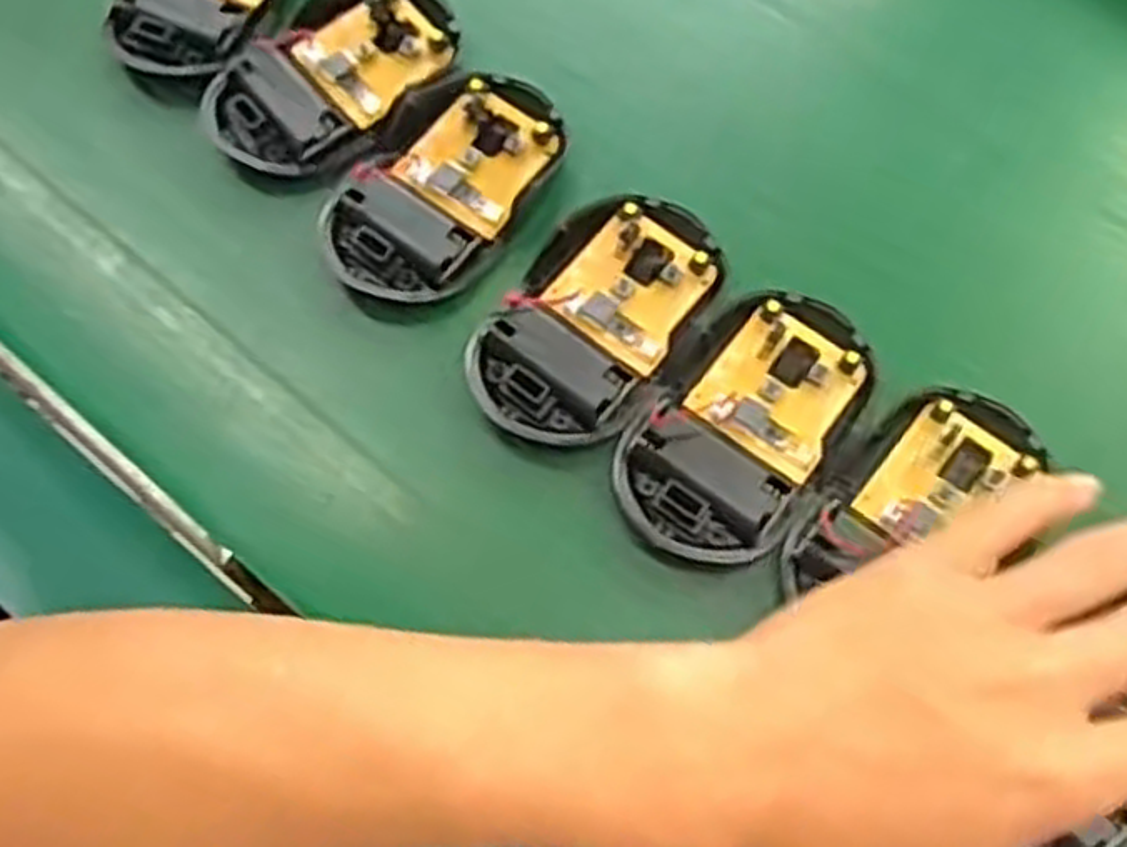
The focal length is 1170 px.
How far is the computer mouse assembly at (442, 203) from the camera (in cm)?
40.4
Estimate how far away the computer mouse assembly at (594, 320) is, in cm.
38.5
